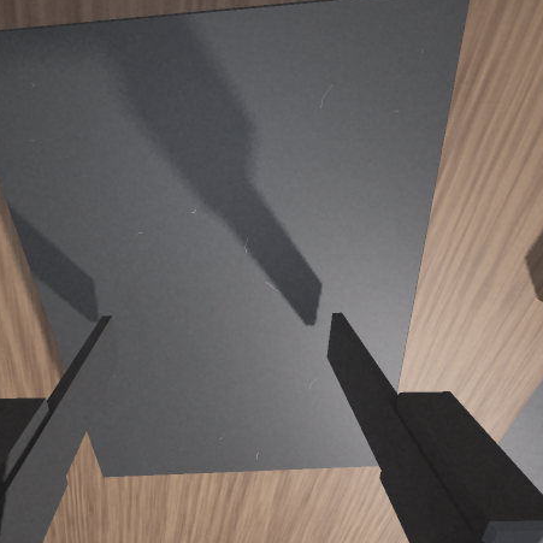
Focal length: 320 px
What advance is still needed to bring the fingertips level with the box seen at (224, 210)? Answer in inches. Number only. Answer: 0.3
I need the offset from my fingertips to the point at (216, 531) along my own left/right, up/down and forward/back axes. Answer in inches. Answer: 0.2 left; 9.8 down; 2.4 forward
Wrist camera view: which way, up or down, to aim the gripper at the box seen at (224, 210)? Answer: up
